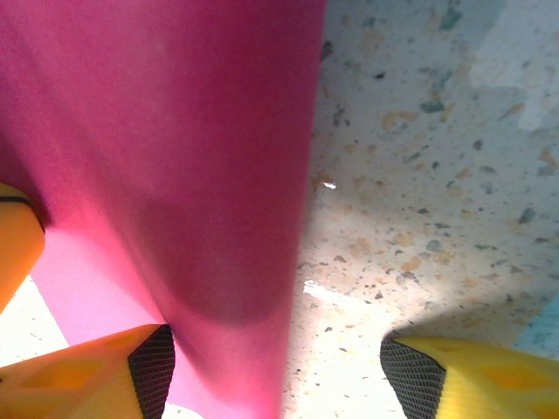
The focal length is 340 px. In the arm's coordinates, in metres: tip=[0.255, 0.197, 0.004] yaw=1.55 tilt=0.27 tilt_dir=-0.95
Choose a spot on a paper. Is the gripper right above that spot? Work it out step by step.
Paper: pixel (166, 132)
Where the gripper would land: (285, 339)
Offset right in the picture ≈ -0.020 m
Offset up in the picture ≈ 0.059 m
Picture right, in the arm's axes = (cos(yaw), sin(yaw)) = (cos(1.55), sin(1.55)) = (0.021, 1.000)
Picture up, in the arm's axes = (-sin(yaw), cos(yaw)) = (-1.000, 0.021)
Move = offset right · picture right + offset up · picture up = -0.020 · (0.021, 1.000) + 0.059 · (-1.000, 0.021) = (-0.059, -0.019) m
Goal = tip + move = (0.255, 0.197) + (-0.059, -0.019) = (0.196, 0.178) m
Length of the move = √((-0.059)² + (-0.019)²) = 0.062 m
Lined up (within 0.02 m)? 0.062 ≥ 0.02, so no
